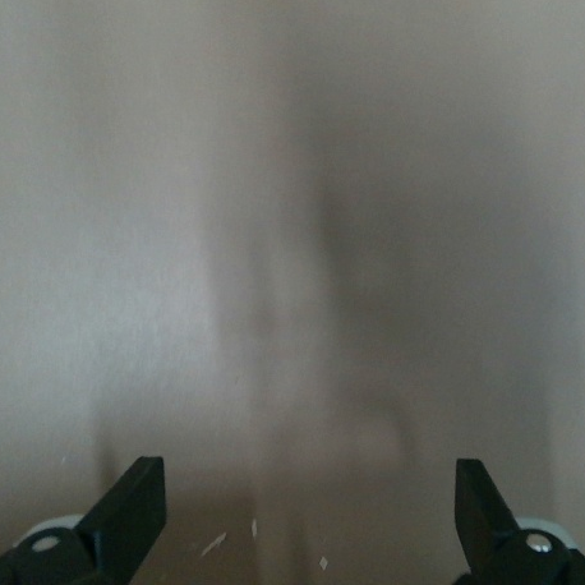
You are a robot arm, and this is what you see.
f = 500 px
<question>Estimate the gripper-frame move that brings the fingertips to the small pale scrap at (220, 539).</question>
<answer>Left 60 mm, down 95 mm and forward 110 mm.</answer>
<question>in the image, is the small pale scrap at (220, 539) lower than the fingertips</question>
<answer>Yep.</answer>
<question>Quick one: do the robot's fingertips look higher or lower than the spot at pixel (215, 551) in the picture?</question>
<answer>Higher.</answer>
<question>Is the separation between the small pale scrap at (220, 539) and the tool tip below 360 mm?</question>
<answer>Yep.</answer>
